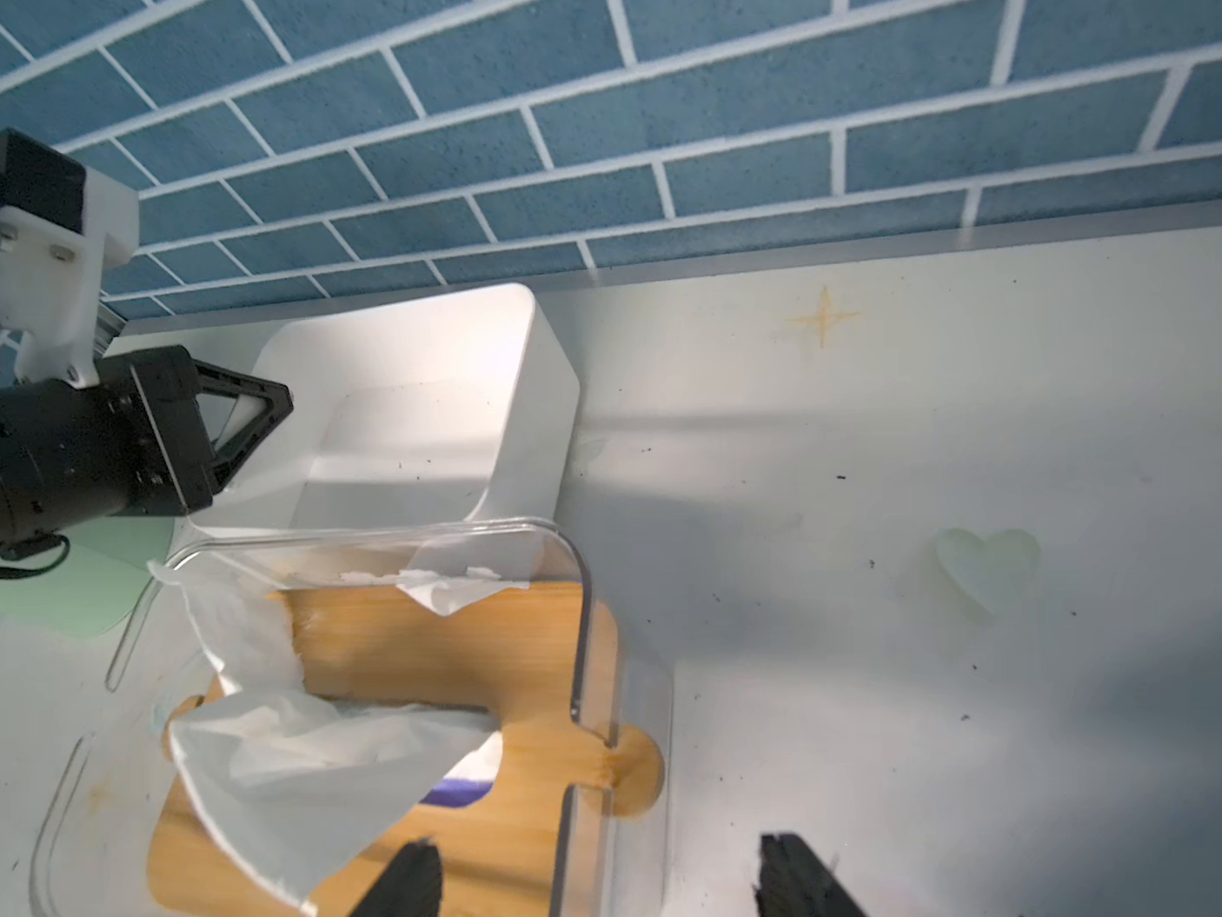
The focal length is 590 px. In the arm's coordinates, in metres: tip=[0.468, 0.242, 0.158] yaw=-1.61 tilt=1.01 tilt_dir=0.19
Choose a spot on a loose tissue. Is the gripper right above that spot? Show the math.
Loose tissue: at (300, 761)
Spot straight below the gripper: (726, 871)
Gap right in the image ≈ -0.097 m
Gap up in the image ≈ 0.023 m
Image right, in the arm's axes = (cos(yaw), sin(yaw)) = (cos(-1.61), sin(-1.61)) = (-0.039, -0.999)
Image up, in the arm's axes = (-sin(yaw), cos(yaw)) = (0.999, -0.039)
Move = gap right × image right + gap up × image up = -0.097 × (-0.039, -0.999) + 0.023 × (0.999, -0.039) = (0.027, 0.096) m
Goal = tip + move = (0.468, 0.242) + (0.027, 0.096) = (0.495, 0.338) m
Length of the move = √(0.027² + 0.096²) = 0.100 m
Lined up (within 0.02 m)? 0.100 ≥ 0.02, so no
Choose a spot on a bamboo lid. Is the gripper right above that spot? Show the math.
Bamboo lid: at (391, 635)
Spot straight below the gripper: (726, 871)
Gap right in the image ≈ -0.103 m
Gap up in the image ≈ 0.069 m
Image right, in the arm's axes = (cos(yaw), sin(yaw)) = (cos(-1.61), sin(-1.61)) = (-0.039, -0.999)
Image up, in the arm's axes = (-sin(yaw), cos(yaw)) = (0.999, -0.039)
Move = gap right × image right + gap up × image up = -0.103 × (-0.039, -0.999) + 0.069 × (0.999, -0.039) = (0.073, 0.100) m
Goal = tip + move = (0.468, 0.242) + (0.073, 0.100) = (0.541, 0.342) m
Length of the move = √(0.073² + 0.100²) = 0.124 m
Lined up (within 0.02 m)? 0.124 ≥ 0.02, so no
